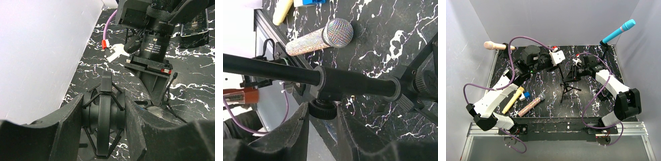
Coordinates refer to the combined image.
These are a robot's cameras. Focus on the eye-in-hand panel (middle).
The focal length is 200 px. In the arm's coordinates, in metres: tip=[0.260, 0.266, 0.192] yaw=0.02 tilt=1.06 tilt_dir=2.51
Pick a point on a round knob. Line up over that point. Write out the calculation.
Round knob: at (322, 110)
Spot straight below the gripper: (323, 107)
Offset right in the image ≈ 0.005 m
Offset up in the image ≈ 0.001 m
Image right, in the arm's axes = (cos(yaw), sin(yaw)) = (cos(0.02), sin(0.02)) = (1.000, 0.020)
Image up, in the arm's axes = (-sin(yaw), cos(yaw)) = (-0.020, 1.000)
Move = offset right · image right + offset up · image up = 0.005 · (1.000, 0.020) + 0.001 · (-0.020, 1.000) = (0.005, 0.001) m
Target = tip + move = (0.260, 0.266) + (0.005, 0.001) = (0.265, 0.267) m
Length of the move = √(0.005² + 0.001²) = 0.005 m
Already lined up (within 0.02 m)? 0.005 < 0.02, so yes
